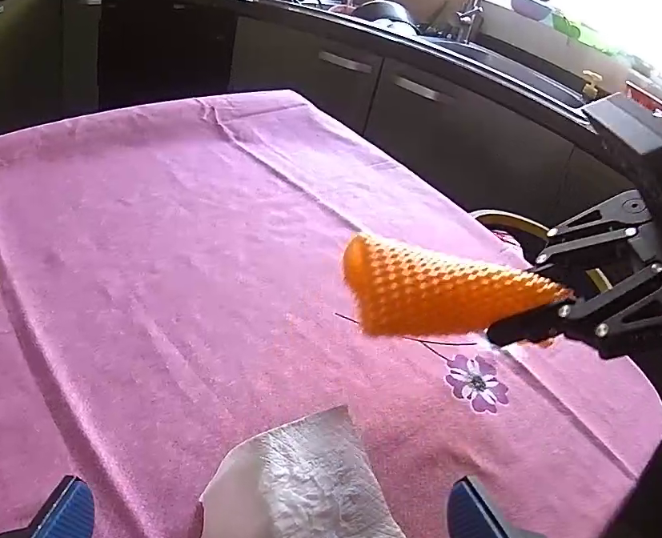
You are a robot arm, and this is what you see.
The z-distance from the camera to the point at 106,107 is 1505 millimeters.
The z-distance from the camera to the point at 571,264 is 286 millimeters.
The z-distance from the camera to the point at 230,225 is 382 millimeters.
The z-distance from the camera to the point at 407,314 is 251 millimeters.
